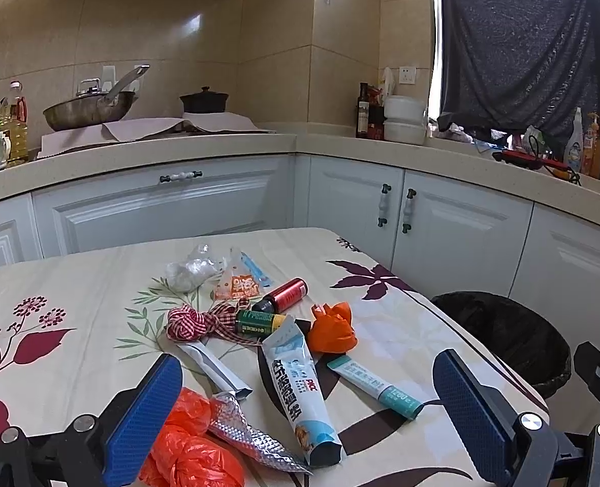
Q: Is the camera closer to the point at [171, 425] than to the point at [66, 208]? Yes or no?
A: yes
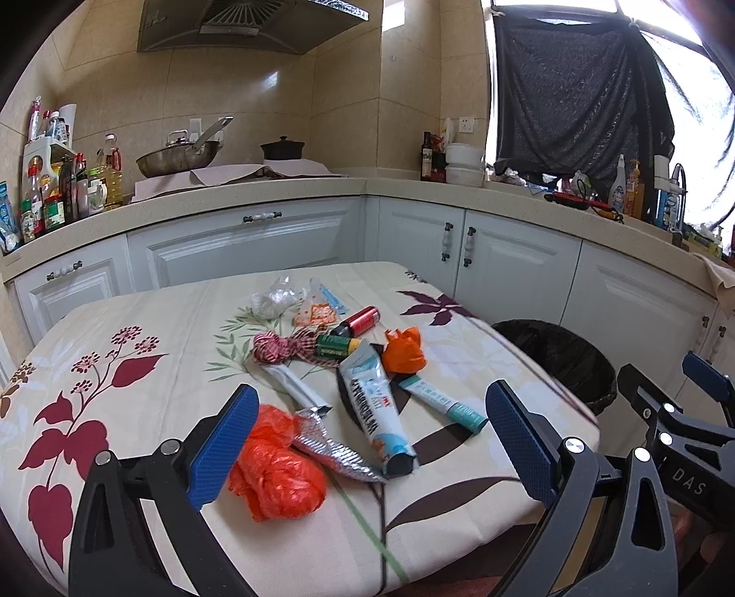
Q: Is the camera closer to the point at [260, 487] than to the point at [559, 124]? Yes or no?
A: yes
